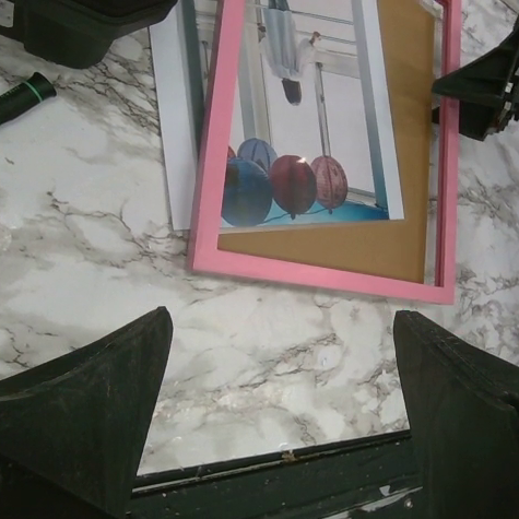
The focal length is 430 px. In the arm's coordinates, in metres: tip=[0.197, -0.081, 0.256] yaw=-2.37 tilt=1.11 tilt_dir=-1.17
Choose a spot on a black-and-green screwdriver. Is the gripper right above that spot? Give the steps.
Black-and-green screwdriver: at (34, 90)
Going straight down, the gripper lands at: (119, 318)
Gap right in the picture ≈ -0.072 m
Gap up in the picture ≈ 0.166 m
Picture right, in the arm's axes = (cos(yaw), sin(yaw)) = (cos(-2.37), sin(-2.37)) = (-0.717, -0.697)
Picture up, in the arm's axes = (-sin(yaw), cos(yaw)) = (0.697, -0.717)
Move = gap right × picture right + gap up × picture up = -0.072 × (-0.717, -0.697) + 0.166 × (0.697, -0.717) = (0.167, -0.069) m
New position = tip + move = (0.197, -0.081) + (0.167, -0.069) = (0.364, -0.150) m
Distance to move = √(0.167² + (-0.069)²) = 0.181 m
Lined up (within 0.02 m)? 0.181 ≥ 0.02, so no
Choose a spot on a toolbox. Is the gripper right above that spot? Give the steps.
Toolbox: at (75, 46)
Going straight down, the gripper lands at: (119, 318)
Gap right in the picture ≈ -0.049 m
Gap up in the picture ≈ 0.196 m
Picture right, in the arm's axes = (cos(yaw), sin(yaw)) = (cos(-2.37), sin(-2.37)) = (-0.717, -0.697)
Picture up, in the arm's axes = (-sin(yaw), cos(yaw)) = (0.697, -0.717)
Move = gap right × picture right + gap up × picture up = -0.049 × (-0.717, -0.697) + 0.196 × (0.697, -0.717) = (0.172, -0.106) m
New position = tip + move = (0.197, -0.081) + (0.172, -0.106) = (0.369, -0.187) m
Distance to move = √(0.172² + (-0.106)²) = 0.202 m
Lined up (within 0.02 m)? 0.202 ≥ 0.02, so no
